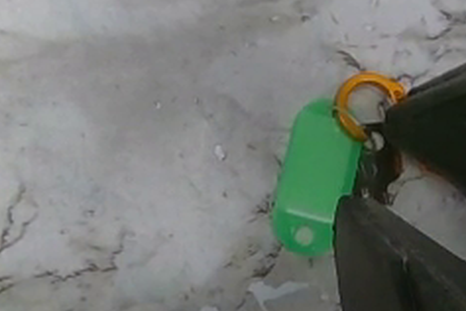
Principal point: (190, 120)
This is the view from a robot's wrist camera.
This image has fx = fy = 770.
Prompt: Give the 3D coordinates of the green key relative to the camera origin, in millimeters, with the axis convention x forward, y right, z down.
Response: [234, 40, 12]

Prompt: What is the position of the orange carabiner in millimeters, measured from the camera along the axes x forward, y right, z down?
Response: [244, 62, -11]

